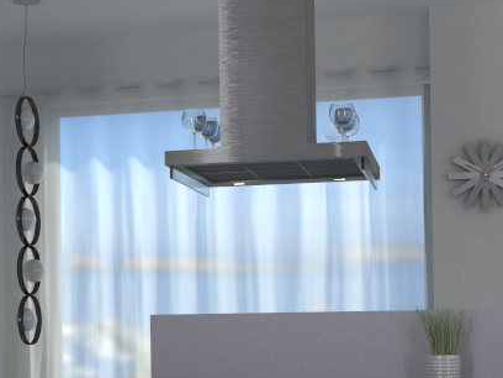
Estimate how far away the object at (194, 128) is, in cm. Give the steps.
Endpoints: (196, 109), (191, 147)
True size: about 19.3 cm
Apparent size = sqrt((196 - 191)^2 + (147 - 109)^2) = 38 px
Focal length: about 1090 px
Depth = focal length * true size / apparent size = 1090 * 19.3 / 38 = 553.6 cm
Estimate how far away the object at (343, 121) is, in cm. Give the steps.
Endpoints: (344, 103), (343, 140)
True size: about 18.3 cm
Apparent size = sqrt((344 - 343)^2 + (140 - 103)^2) = 37 px
Depth = focal length * true size / apparent size = 1090 * 18.3 / 37 = 539.1 cm
